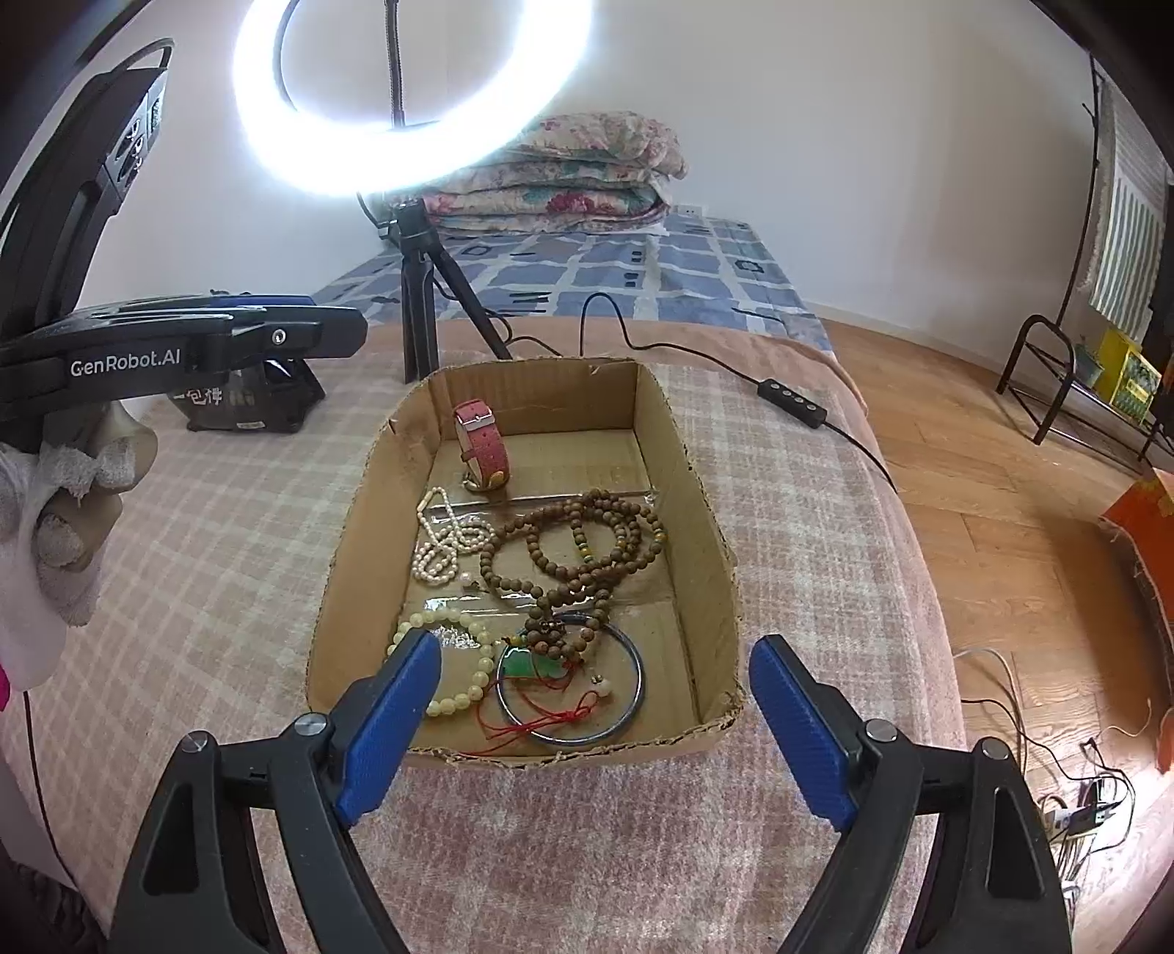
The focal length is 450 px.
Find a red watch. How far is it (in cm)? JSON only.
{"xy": [483, 448], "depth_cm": 25.8}
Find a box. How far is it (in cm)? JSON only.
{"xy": [577, 422], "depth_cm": 34.4}
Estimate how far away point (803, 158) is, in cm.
101.5
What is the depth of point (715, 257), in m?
0.826
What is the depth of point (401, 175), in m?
0.231
